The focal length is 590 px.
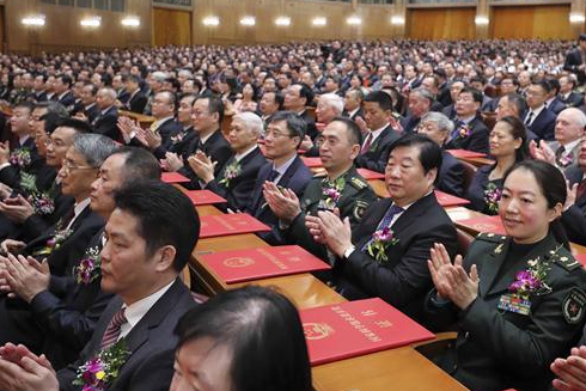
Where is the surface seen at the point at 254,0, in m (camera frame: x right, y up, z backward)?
(-1.56, 8.00, -23.97)

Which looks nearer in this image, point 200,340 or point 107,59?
point 200,340

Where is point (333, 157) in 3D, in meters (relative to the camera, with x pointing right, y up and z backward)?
(0.23, 0.22, -3.32)

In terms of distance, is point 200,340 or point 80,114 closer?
point 200,340

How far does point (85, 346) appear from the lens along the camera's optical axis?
6.86ft

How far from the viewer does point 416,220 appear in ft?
8.28

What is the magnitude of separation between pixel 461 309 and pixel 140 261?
100 cm

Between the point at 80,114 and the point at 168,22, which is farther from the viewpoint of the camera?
the point at 168,22

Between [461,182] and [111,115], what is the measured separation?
12.9 feet

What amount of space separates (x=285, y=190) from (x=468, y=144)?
10.1 feet

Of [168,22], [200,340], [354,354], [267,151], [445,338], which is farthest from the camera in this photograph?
[168,22]

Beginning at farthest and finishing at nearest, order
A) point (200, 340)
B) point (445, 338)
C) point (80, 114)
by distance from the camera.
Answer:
point (80, 114)
point (445, 338)
point (200, 340)

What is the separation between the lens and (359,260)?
8.17 ft

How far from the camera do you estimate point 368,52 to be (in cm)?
1820

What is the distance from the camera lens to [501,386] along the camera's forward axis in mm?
1968

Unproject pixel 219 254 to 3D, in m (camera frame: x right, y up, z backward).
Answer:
(-0.30, -0.24, -2.64)

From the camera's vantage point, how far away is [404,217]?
2.57 metres

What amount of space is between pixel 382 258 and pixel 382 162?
2483 mm

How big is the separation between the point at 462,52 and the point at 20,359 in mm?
17621

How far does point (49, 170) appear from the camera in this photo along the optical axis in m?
4.16

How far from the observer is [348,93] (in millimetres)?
7080

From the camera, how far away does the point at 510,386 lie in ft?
6.50

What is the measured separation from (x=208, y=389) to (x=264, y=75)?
10765mm
